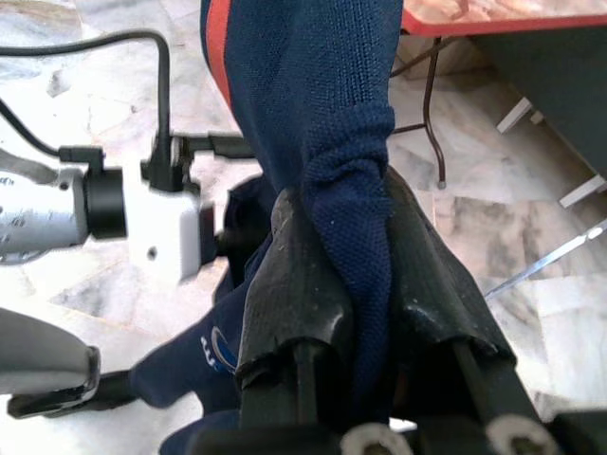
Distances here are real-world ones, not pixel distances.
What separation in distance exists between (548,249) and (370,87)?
4.683ft

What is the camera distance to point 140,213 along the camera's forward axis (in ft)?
0.761

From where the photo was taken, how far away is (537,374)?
1.017m

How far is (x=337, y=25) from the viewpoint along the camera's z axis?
7.2cm

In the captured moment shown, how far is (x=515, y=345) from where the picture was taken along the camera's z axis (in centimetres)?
104.6

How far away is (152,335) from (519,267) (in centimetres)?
106.8

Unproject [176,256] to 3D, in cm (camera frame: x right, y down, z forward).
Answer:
(-7.5, 2.0, 22.3)

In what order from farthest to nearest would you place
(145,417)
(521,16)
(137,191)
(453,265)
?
(145,417), (521,16), (137,191), (453,265)

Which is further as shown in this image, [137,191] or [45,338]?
[45,338]

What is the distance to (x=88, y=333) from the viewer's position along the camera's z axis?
82.2cm

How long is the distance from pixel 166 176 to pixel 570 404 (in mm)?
1207

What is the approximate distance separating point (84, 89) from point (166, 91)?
1.072 m

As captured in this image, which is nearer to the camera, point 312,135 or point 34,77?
point 312,135

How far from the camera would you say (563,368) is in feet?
3.426

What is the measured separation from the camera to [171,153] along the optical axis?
22.6cm

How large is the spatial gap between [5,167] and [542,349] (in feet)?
4.090

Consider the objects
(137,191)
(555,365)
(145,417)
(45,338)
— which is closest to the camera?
(137,191)

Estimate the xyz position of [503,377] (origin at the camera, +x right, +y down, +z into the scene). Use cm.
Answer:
(3.9, 3.0, 7.4)

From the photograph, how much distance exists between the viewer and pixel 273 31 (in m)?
0.091

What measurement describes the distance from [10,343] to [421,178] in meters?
1.171

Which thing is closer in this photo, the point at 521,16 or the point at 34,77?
the point at 521,16

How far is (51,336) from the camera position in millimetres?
411

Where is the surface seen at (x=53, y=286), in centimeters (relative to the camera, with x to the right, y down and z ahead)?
(-56.2, 14.5, 84.7)
